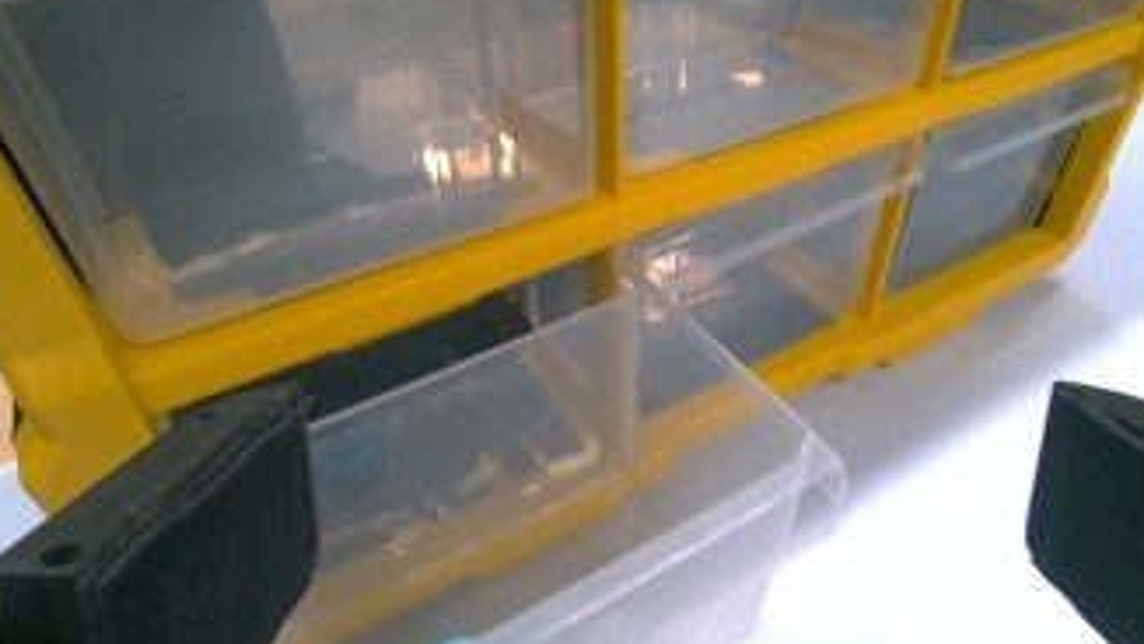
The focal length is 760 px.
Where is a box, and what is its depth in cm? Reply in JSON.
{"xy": [285, 113], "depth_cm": 14.5}
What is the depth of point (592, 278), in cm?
21.1
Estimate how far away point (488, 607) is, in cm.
24.4
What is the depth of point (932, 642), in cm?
23.3
